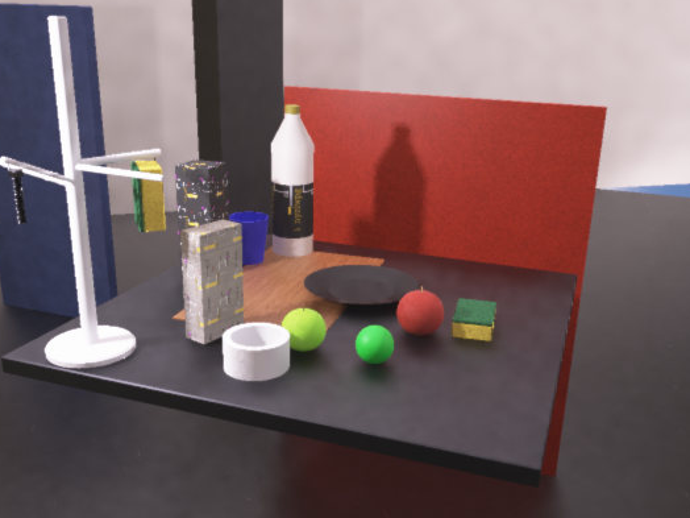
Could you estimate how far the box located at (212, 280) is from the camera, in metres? The box located at (212, 280) is at a depth of 1.11 meters.
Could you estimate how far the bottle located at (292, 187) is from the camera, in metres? The bottle located at (292, 187) is at a depth of 1.50 meters.
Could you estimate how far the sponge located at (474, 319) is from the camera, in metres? The sponge located at (474, 319) is at a depth of 1.16 meters.
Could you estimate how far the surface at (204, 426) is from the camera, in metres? The surface at (204, 426) is at a depth of 2.15 meters.
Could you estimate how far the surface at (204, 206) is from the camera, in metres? The surface at (204, 206) is at a depth of 1.36 meters.
